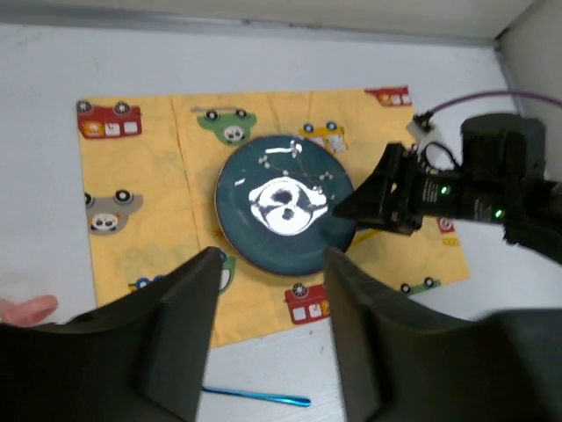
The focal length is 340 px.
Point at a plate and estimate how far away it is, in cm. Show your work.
Location: (279, 185)
Endpoints: (285, 134), (285, 275)
Size in the image = 275 - 134 = 141 px
Actual size ~ 21.0 cm
Distance = focal length * actual size / size in the image = 340 * 21.0 / 141 = 50.6 cm
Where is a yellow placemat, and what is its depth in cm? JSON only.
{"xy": [154, 151], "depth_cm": 47.7}
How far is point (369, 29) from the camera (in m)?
0.668
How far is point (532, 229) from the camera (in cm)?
33.5
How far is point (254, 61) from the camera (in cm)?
56.7
